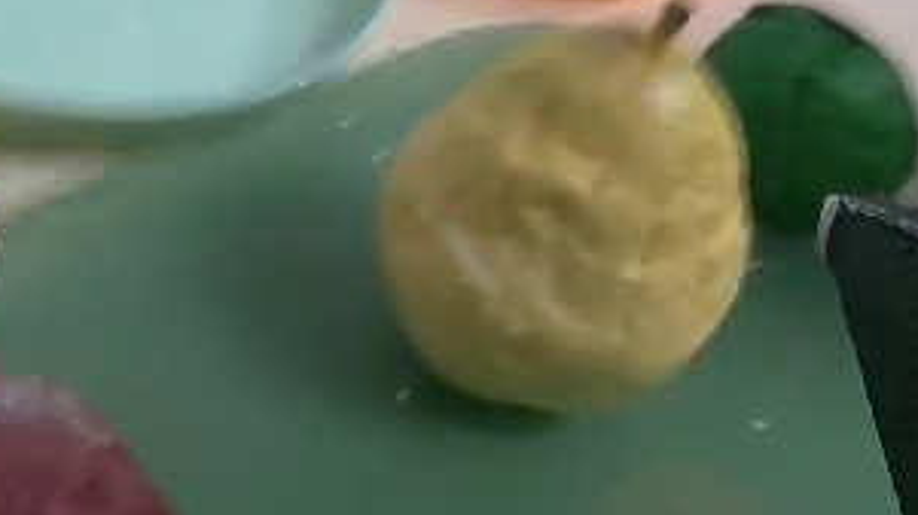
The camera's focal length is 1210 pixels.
Q1. For a two-finger grasp, how wide is the yellow fruit near <565, 220>? Answer in a sentence.
A1. To fit around the yellow fruit near <565, 220>, the fingers should spread 72 millimetres.

